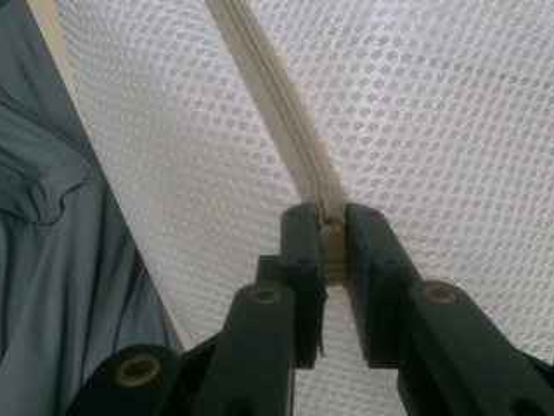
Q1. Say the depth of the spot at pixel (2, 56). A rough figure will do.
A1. 11 inches.

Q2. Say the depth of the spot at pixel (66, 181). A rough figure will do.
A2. 9 inches.

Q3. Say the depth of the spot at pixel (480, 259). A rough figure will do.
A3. 5 inches.

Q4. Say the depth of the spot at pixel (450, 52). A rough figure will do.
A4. 5 inches.

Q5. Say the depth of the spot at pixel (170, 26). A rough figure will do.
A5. 4 inches.

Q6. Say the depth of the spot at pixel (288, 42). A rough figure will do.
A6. 4 inches.

